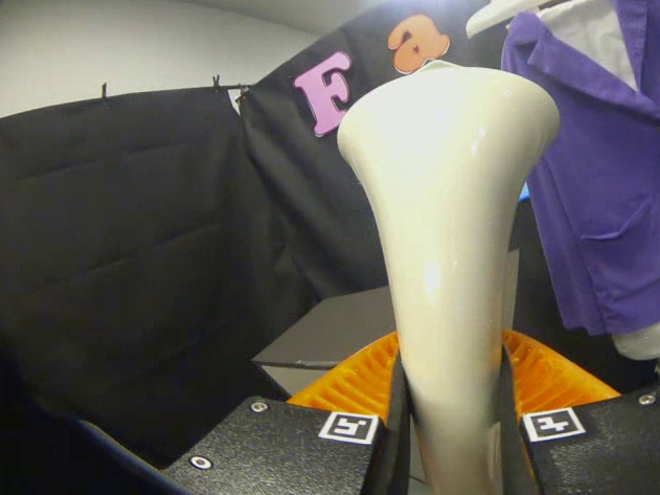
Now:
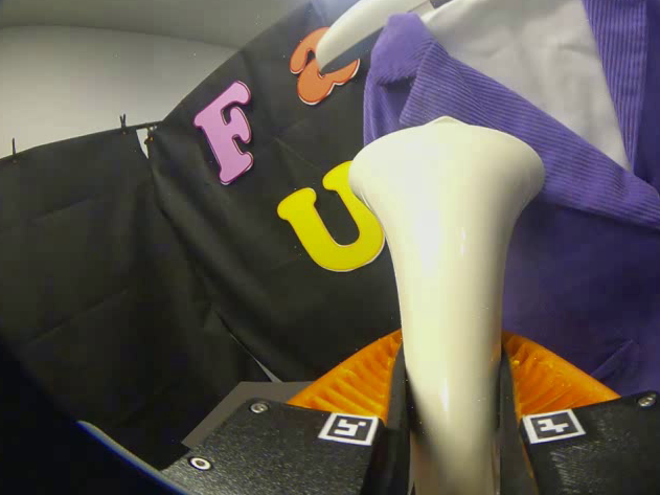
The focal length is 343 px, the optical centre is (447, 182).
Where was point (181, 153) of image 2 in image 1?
[276, 109]
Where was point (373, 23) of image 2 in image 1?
[507, 14]
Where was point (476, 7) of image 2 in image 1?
[564, 12]
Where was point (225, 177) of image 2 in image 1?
[319, 130]
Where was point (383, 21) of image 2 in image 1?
[513, 14]
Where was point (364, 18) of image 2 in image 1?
[498, 12]
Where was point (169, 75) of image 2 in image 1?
[244, 48]
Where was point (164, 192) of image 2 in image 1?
[255, 143]
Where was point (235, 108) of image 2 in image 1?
[336, 73]
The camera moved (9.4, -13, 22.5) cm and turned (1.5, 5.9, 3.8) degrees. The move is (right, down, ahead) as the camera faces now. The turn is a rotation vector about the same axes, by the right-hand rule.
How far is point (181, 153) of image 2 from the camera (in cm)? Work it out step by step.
Same point in image 1: (276, 109)
Lens distortion: too large to triangulate
Depth ≈ 90.2 cm
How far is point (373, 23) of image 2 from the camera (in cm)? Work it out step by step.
Same point in image 1: (507, 14)
Lens distortion: too large to triangulate
Depth ≈ 29.9 cm
